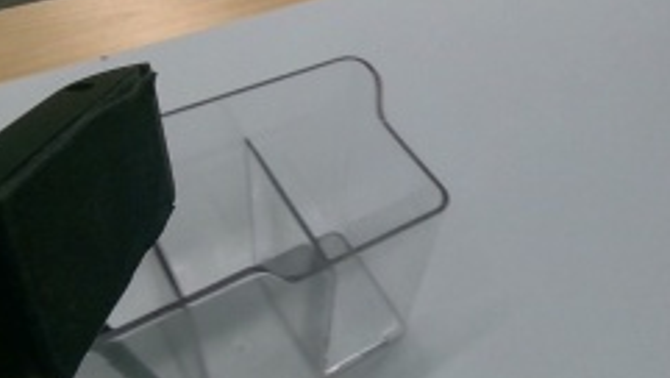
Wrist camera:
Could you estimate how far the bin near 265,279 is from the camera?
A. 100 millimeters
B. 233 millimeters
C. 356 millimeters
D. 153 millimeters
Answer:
D. 153 millimeters
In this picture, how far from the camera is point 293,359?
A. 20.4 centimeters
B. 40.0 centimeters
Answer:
A. 20.4 centimeters
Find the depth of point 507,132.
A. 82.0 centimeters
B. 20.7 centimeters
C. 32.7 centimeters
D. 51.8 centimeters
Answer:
C. 32.7 centimeters
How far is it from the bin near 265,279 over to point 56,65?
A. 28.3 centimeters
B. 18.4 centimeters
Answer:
A. 28.3 centimeters
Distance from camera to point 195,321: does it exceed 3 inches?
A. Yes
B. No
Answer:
A. Yes
